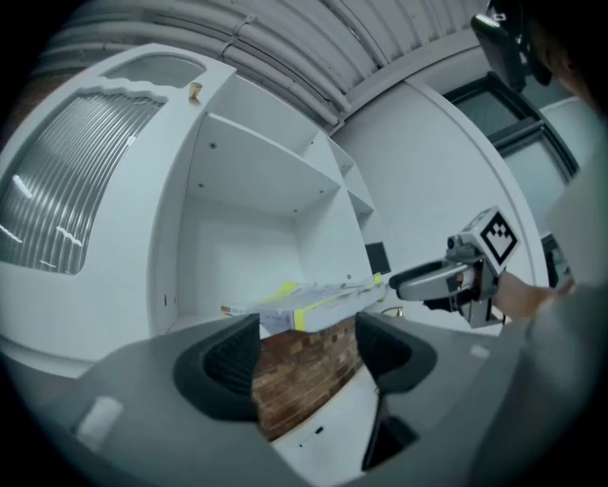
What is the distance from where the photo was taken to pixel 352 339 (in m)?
0.683

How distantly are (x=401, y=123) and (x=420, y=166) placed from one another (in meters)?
0.439

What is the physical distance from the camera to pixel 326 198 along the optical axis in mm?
464

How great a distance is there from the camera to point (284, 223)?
0.538m

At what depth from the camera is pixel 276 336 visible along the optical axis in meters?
0.427

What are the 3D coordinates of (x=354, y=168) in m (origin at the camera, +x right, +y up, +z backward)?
(0.262, 0.415, -0.725)

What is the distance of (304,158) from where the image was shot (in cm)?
57.2

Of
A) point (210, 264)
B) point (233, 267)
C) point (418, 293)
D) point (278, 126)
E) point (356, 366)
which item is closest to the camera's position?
point (418, 293)

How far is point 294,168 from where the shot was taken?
330 mm

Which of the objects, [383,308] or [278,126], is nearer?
[278,126]

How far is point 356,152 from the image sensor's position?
1.053 meters

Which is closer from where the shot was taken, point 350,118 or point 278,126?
point 278,126

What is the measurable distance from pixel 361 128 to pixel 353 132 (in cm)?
7.9

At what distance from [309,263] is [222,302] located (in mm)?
295

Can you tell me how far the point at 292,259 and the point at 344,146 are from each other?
1.202 m

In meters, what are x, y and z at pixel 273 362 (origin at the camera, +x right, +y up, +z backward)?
(-0.112, -0.389, -0.381)

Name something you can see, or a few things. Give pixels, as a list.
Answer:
- book (313, 297)

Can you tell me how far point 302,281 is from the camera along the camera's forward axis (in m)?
0.509
